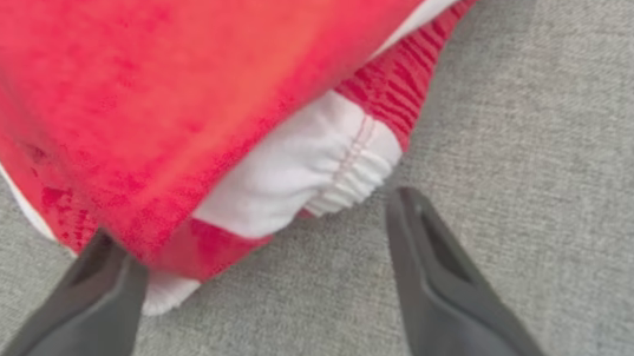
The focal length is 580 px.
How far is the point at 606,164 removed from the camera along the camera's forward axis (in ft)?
0.448

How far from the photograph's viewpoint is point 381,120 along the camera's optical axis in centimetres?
12.0

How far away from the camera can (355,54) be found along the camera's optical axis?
0.099m

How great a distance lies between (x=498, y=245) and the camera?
135mm

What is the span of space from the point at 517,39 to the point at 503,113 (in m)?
0.021

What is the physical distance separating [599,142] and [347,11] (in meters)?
0.074

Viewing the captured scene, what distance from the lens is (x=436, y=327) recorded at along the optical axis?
8.6 cm

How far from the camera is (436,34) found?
0.425 feet

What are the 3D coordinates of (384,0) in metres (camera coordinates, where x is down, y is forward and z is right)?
(-0.030, 0.101, 0.011)

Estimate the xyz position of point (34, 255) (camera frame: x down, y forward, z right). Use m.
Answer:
(0.022, 0.159, -0.080)

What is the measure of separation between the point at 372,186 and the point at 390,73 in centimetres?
2.4

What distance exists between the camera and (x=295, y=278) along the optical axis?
0.464 feet

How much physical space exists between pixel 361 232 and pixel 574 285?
46mm

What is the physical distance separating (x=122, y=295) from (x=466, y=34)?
11.0 cm

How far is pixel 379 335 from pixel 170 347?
52mm

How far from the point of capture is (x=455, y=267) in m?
0.094

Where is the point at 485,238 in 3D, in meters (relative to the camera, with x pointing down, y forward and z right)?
(0.014, 0.136, 0.037)

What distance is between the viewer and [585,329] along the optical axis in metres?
0.127
